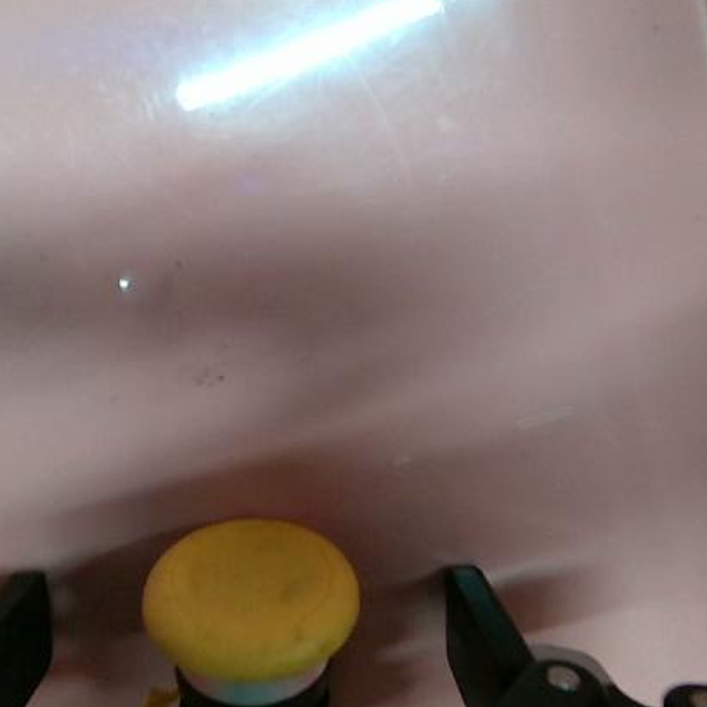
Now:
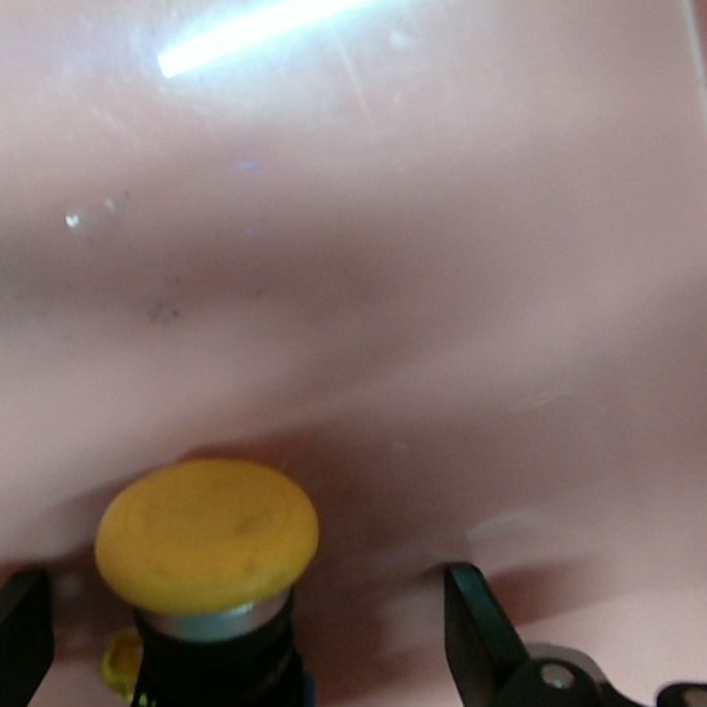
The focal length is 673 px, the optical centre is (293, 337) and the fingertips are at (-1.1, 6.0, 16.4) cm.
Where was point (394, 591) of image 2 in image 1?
[396, 598]
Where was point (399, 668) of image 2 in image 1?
[402, 674]
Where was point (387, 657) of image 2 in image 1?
[390, 664]
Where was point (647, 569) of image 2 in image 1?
[656, 579]
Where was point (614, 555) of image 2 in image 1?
[622, 564]
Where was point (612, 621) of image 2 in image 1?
[621, 630]
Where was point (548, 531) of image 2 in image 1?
[554, 540]
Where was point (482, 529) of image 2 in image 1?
[486, 538]
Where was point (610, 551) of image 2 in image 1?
[618, 561]
